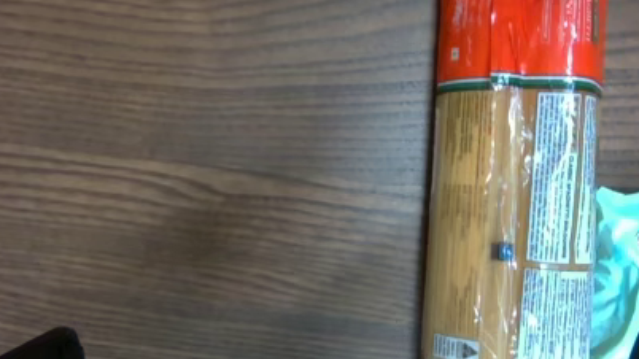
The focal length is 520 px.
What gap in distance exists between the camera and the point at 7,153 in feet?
0.934

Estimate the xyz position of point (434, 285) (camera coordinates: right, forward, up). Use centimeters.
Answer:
(5.5, 24.5, -5.1)

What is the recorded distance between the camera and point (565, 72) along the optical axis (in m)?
0.224

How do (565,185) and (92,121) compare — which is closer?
(565,185)

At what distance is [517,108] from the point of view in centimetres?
22.6

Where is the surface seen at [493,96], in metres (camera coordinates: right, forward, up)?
(0.079, 0.229, 0.038)

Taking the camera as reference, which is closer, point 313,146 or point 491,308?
point 491,308

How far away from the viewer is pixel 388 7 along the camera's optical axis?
0.272m

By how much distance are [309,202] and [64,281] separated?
138mm

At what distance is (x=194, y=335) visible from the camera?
0.278 m

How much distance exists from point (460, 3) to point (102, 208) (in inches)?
8.38

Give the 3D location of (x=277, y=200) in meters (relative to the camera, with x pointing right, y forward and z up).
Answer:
(-0.022, 0.275, -0.011)

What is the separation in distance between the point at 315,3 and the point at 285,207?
109 millimetres

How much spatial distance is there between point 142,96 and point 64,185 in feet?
0.208

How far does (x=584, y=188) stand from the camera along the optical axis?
223mm

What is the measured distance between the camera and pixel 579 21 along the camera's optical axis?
230 millimetres

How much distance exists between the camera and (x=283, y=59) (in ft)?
0.904

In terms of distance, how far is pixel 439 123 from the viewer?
0.820 ft

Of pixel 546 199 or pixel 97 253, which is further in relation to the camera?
pixel 97 253

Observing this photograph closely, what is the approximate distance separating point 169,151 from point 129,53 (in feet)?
0.187

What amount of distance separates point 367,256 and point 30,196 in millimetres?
183
